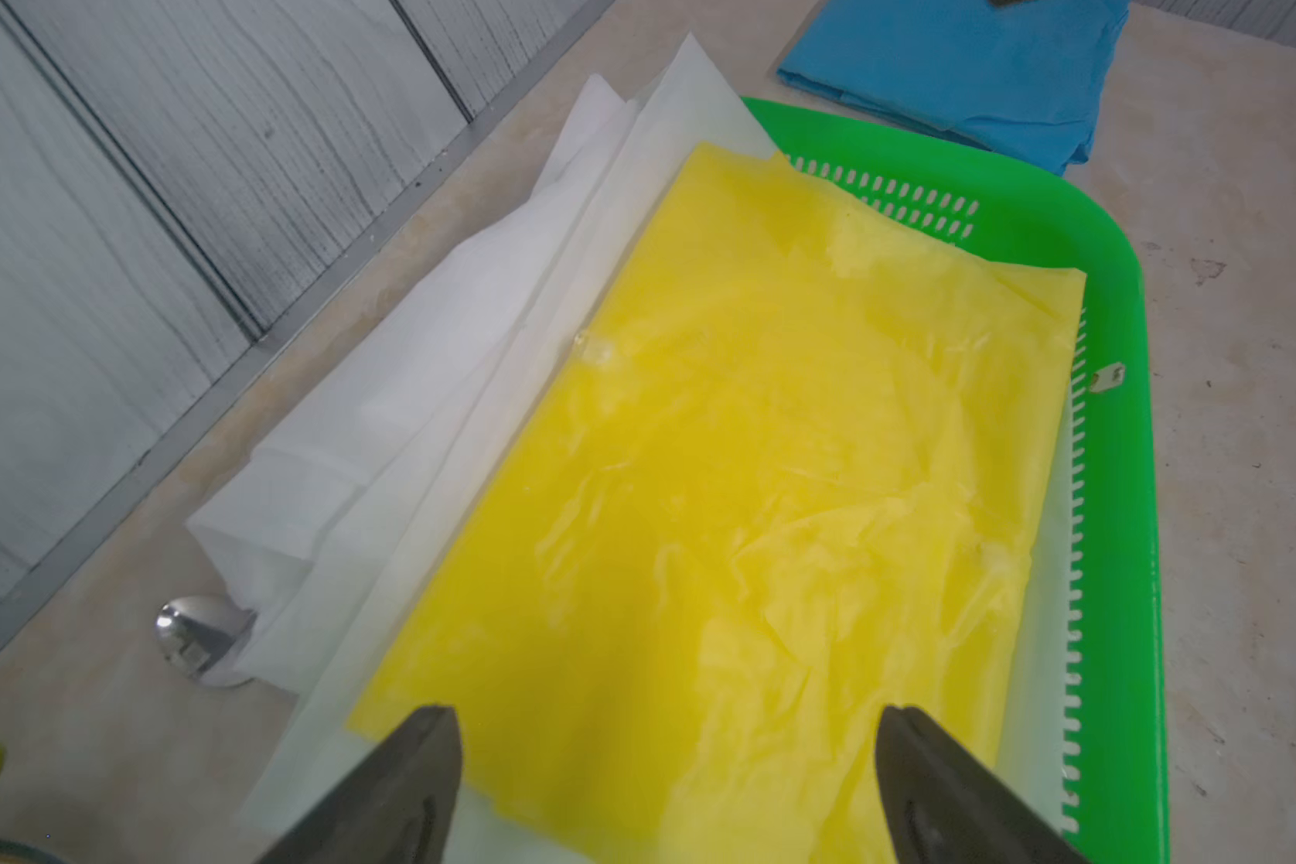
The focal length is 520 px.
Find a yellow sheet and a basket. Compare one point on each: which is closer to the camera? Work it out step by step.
Yellow sheet: pixel (738, 559), depth: about 17.4 cm
Basket: pixel (976, 198), depth: about 28.0 cm
Comparison: 17.4 < 28.0
Answer: yellow sheet
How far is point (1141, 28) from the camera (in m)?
0.46
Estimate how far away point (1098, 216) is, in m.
0.25
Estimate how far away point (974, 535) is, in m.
0.19
